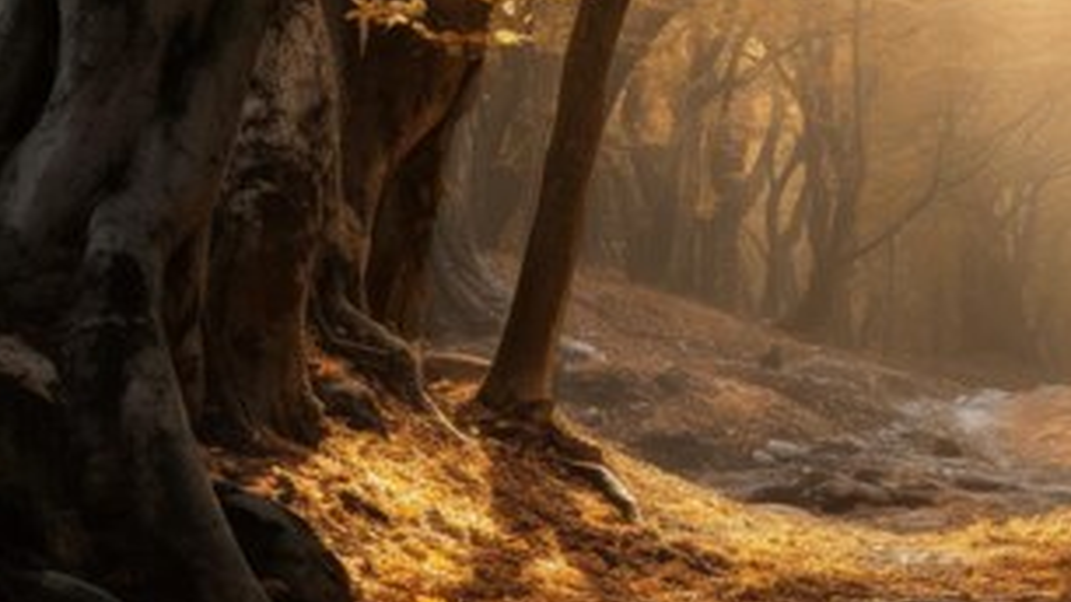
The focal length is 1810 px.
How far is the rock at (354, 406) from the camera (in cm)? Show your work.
Endpoints: (313, 389), (387, 425)
Physical size ≈ 37.6 cm
Size in pixels = sqrt((387 - 313)^2 + (425 - 389)^2) = 82 px
Distance = focal length * physical size / size in pixels = 1810 * 37.6 / 82 = 830.0 cm
